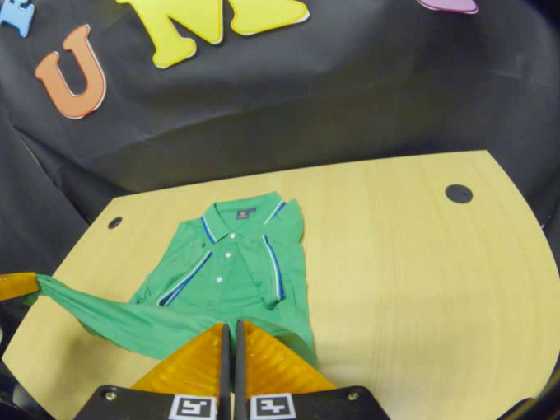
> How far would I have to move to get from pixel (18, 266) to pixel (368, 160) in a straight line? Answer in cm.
128.8 cm
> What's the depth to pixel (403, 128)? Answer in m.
0.489 m
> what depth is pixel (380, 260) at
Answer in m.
0.350 m
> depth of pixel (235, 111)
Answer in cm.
52.5 cm
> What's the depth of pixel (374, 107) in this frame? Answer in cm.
46.8 cm
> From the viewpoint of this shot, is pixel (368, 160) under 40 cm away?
No
